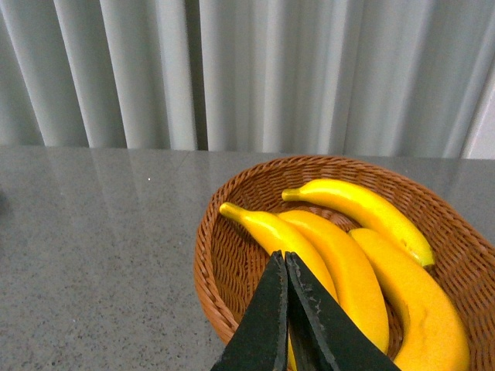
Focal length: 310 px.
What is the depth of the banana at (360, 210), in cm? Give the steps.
Real size ≈ 16.1 cm
Edges: (305, 184), (428, 243)
Size in the image = √((428 − 305)² + (243 − 184)²) = 136 px
Depth = focal length × real size ÷ size in the image = 310 × 16.1 ÷ 136 = 36.7 cm
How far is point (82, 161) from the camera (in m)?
0.59
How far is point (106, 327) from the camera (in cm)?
26.9
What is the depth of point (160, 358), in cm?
24.4
